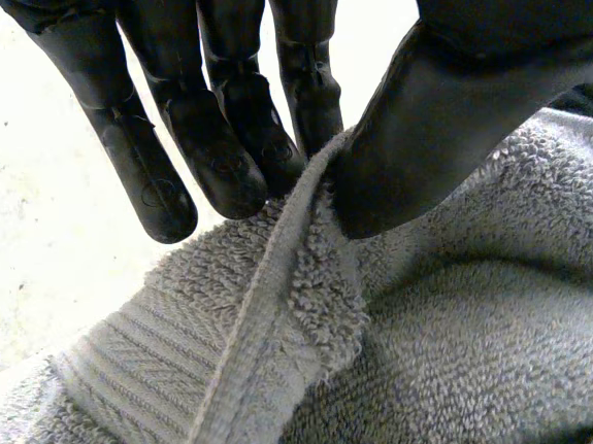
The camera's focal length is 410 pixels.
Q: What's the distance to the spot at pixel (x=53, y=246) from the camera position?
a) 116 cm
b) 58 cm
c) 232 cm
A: b
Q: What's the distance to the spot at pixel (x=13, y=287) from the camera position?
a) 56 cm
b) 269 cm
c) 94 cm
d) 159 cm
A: a
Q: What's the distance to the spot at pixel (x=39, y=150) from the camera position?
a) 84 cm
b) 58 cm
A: b
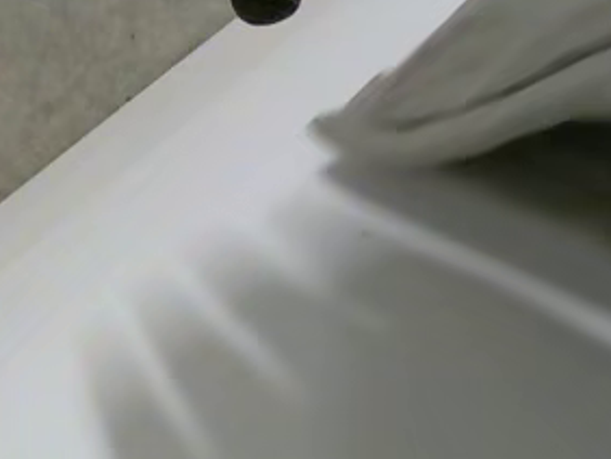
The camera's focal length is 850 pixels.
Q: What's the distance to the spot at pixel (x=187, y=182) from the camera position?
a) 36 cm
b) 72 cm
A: a
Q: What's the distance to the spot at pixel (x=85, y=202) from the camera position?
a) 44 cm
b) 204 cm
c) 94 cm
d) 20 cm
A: a
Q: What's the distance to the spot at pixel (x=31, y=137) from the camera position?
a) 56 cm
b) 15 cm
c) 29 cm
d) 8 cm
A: a
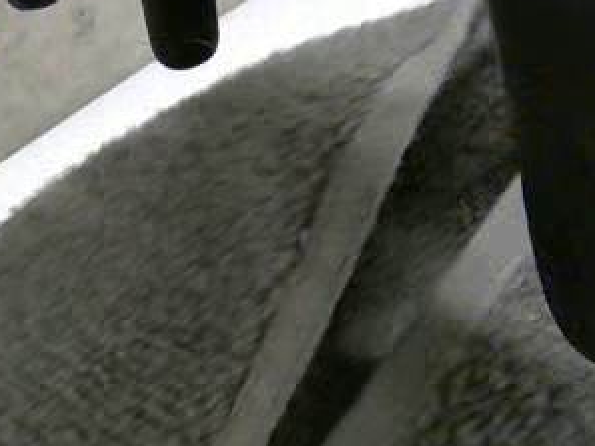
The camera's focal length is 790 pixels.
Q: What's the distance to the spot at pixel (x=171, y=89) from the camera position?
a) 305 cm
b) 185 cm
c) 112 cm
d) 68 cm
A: d
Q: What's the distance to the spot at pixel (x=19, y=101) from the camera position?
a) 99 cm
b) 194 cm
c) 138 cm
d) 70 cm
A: d
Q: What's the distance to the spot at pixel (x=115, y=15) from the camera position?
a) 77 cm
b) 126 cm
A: a
